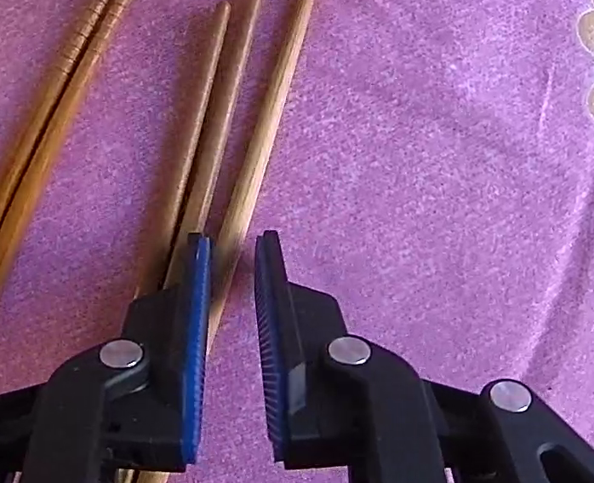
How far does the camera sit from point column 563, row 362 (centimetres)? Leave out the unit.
13.5
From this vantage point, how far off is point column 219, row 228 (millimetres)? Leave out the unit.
137
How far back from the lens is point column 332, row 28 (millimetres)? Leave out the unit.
133
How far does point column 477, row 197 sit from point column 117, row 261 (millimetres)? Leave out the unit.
98
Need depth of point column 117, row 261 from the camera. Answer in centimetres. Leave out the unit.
13.7
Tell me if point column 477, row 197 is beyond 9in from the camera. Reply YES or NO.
NO
